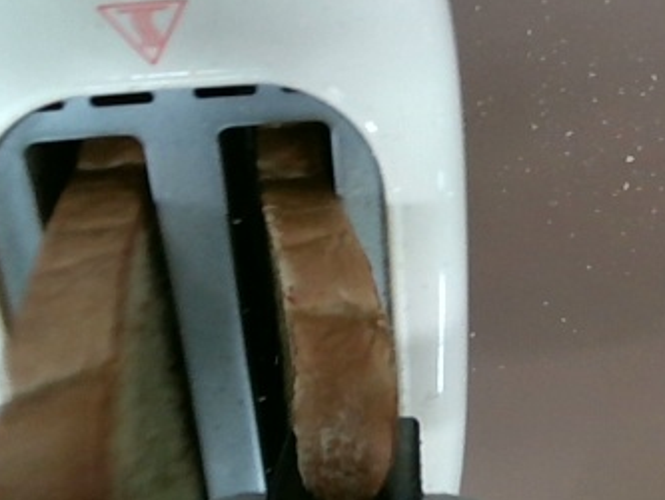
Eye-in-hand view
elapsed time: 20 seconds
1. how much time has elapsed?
20 seconds
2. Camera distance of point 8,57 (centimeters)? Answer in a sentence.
The scene depth at point 8,57 is 15.5 cm.
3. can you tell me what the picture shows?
it's a close-up from above of two slices of bread in the slots of a white toaster, sitting on a brownish surface dotted with crumbs.
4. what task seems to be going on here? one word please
toasting
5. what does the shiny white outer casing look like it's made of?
it looks like it's made of glossy plastic.
